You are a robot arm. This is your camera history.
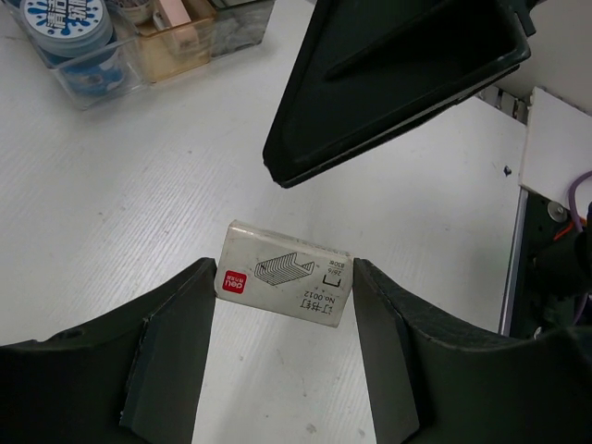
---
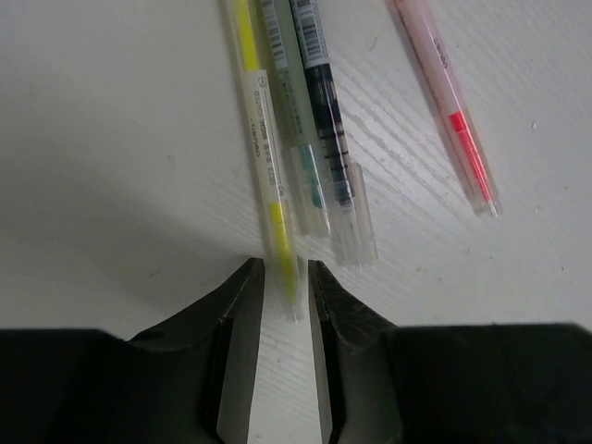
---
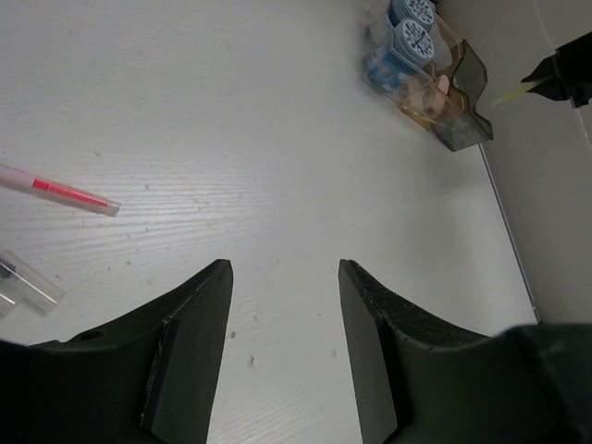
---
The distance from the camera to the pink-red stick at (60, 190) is two hundred thirty-nine millimetres.
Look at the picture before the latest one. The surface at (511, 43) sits one hundred fifty-six millimetres from the camera.
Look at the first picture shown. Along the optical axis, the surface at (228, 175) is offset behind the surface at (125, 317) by two hundred seventy-seven millimetres.
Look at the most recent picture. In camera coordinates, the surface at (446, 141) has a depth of five hundred eighty-two millimetres.
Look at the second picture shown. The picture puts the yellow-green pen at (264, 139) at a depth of one hundred thirty-nine millimetres.
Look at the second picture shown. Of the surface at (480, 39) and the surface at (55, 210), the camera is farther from the surface at (480, 39).
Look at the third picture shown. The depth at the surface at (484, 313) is five hundred thirty-two millimetres.
